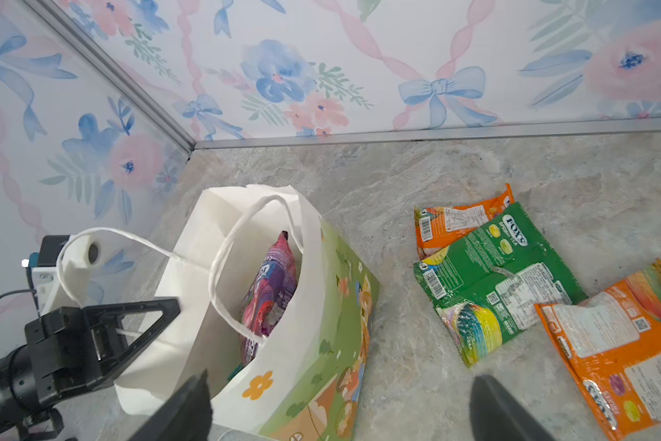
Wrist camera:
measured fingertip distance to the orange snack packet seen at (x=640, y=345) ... 0.409 m
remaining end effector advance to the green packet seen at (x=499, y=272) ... 0.279 m
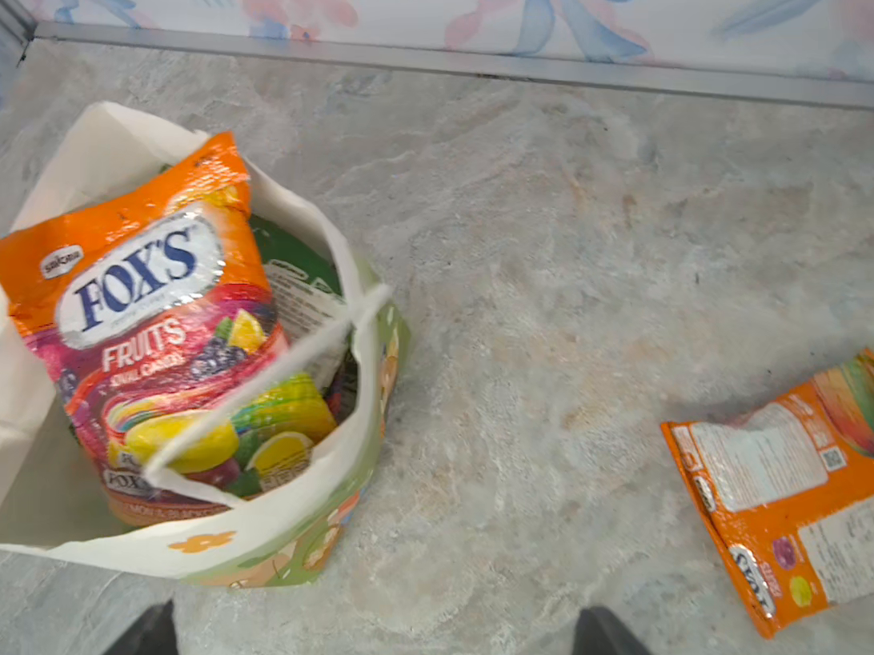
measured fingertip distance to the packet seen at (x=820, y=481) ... 0.374 m
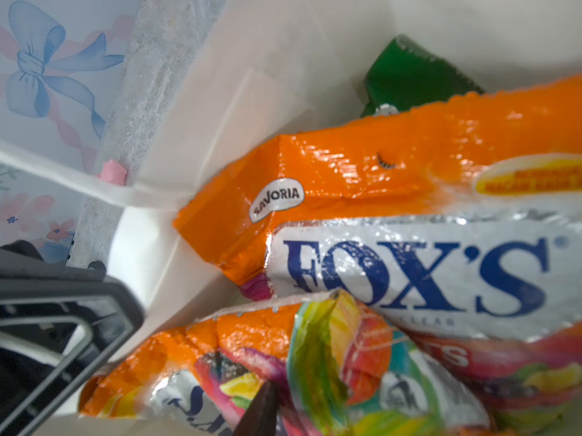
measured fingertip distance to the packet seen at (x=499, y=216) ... 0.078 m
